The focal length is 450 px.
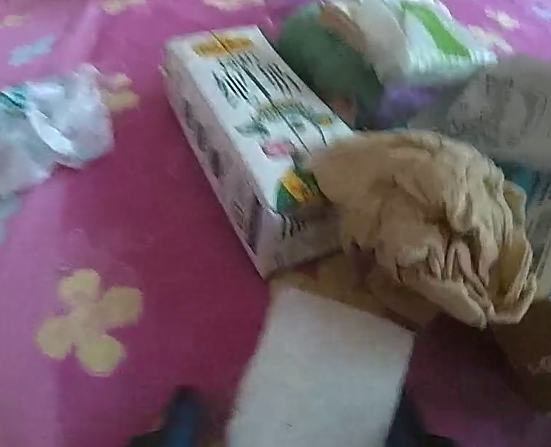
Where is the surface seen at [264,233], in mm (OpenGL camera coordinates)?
(-3, -3, -136)

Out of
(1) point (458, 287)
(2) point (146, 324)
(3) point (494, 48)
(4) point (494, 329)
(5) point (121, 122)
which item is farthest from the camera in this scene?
(3) point (494, 48)

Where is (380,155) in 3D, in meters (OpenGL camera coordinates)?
(0.029, 0.019, -0.121)

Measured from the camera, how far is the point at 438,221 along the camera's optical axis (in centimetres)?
10.7

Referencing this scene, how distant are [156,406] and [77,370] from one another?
0.030m

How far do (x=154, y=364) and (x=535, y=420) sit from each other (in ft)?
0.423

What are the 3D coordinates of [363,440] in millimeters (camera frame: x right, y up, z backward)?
(20, -49, -93)

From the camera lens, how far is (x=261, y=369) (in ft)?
0.336

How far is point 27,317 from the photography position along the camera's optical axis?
0.138 meters

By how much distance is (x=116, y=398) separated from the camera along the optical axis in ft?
0.403

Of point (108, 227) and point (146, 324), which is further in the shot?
point (108, 227)

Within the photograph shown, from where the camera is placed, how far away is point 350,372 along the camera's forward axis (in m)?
0.103

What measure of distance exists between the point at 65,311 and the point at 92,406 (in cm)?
3.7

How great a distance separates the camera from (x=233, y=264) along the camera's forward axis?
0.157m

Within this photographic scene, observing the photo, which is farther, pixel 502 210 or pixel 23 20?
pixel 23 20

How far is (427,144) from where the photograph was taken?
0.389 ft

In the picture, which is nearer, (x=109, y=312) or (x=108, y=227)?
(x=109, y=312)

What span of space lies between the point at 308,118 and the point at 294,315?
2.87 inches

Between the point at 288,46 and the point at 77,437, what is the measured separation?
0.580ft

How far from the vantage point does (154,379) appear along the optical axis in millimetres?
128

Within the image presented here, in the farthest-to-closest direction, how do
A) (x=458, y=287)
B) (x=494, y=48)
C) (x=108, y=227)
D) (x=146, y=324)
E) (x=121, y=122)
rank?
1. (x=494, y=48)
2. (x=121, y=122)
3. (x=108, y=227)
4. (x=146, y=324)
5. (x=458, y=287)

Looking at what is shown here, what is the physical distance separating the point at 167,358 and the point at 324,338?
0.177ft

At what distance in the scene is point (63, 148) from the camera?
0.177 m
